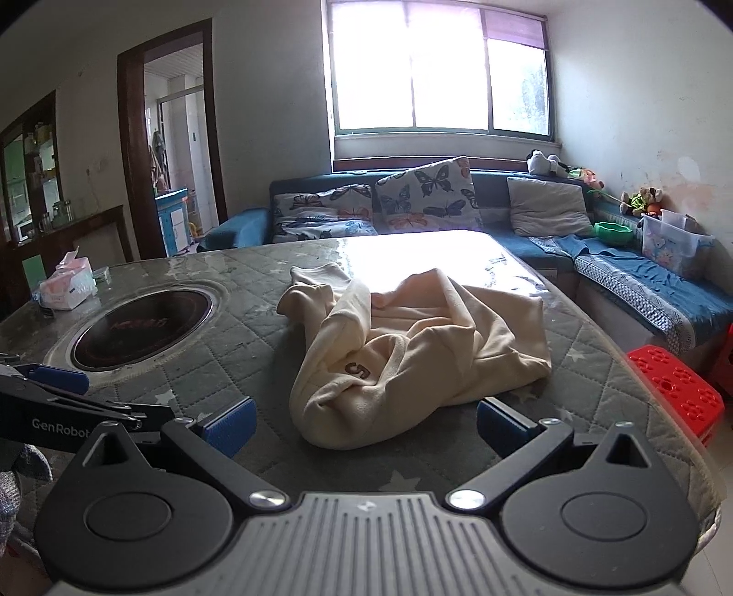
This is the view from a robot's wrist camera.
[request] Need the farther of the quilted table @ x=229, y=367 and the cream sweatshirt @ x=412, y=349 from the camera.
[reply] That would be the quilted table.
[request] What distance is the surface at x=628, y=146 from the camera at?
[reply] About 1.62 m from the camera.
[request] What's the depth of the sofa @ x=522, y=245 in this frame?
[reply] The sofa @ x=522, y=245 sits about 1.72 m away.
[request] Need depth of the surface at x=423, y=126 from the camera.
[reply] The camera is 2.61 m from the surface at x=423, y=126.
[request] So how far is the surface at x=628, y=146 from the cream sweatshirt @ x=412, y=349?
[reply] Roughly 2.58 m.
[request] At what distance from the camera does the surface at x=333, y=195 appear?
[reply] Close to 1.97 m.
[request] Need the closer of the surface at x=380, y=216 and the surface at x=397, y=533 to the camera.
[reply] The surface at x=397, y=533 is in front.
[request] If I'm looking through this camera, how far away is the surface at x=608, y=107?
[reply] Depth: 1.69 m.
